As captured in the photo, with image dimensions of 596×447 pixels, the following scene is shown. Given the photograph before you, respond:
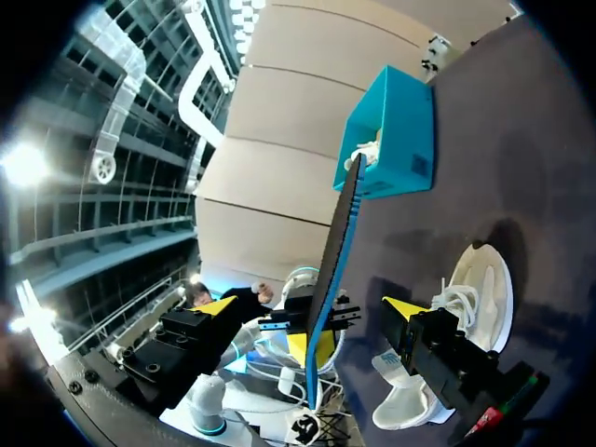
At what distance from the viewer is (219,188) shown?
1570 millimetres

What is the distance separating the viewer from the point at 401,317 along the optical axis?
3.04 inches

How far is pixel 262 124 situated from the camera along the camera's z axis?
169.6 cm

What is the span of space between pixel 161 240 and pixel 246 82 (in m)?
5.76

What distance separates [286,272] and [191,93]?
493.9 cm

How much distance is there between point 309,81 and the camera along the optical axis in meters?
1.50

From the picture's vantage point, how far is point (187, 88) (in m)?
3.14

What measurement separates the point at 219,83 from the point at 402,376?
7322mm

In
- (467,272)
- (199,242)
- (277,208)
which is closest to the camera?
(467,272)

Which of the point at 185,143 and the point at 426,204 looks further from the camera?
the point at 185,143

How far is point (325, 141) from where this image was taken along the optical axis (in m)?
1.81

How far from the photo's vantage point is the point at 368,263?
0.60 m

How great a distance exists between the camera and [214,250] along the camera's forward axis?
5.992 ft

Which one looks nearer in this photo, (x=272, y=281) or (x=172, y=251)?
(x=272, y=281)

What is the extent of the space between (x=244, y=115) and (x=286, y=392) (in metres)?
3.01

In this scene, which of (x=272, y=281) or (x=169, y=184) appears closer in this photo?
(x=272, y=281)

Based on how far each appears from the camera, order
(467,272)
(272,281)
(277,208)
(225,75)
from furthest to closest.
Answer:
(225,75) → (272,281) → (277,208) → (467,272)

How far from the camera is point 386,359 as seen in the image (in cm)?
15.7

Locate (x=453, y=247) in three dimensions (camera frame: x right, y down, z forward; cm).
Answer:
(24.6, 3.1, 27.2)

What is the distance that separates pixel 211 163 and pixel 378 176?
1.71 m

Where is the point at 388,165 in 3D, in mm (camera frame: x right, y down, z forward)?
(149, -123, 341)

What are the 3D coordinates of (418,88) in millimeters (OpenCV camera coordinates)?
(270, -352, 341)

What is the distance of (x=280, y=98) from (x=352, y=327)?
6.309ft
